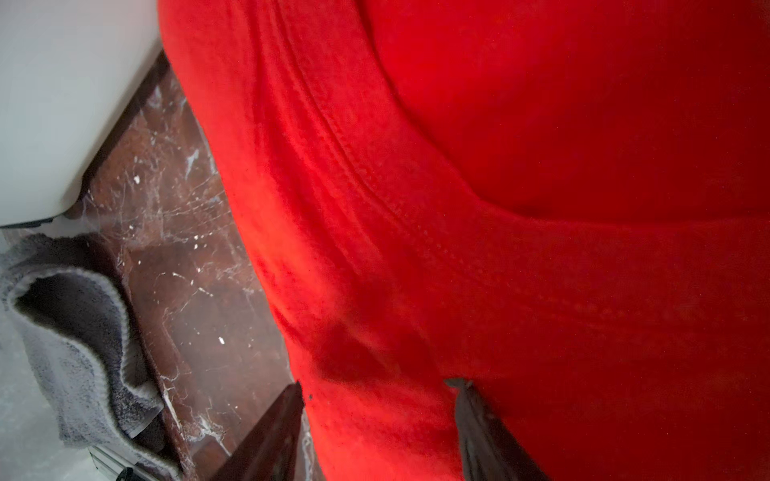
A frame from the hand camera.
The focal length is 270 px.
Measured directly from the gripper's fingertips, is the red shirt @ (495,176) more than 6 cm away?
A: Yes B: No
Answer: A
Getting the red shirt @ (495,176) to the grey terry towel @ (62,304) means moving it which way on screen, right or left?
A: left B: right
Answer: A
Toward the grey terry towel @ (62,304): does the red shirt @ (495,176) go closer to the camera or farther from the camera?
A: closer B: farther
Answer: B
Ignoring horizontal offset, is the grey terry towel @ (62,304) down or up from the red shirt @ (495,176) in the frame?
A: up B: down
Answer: B
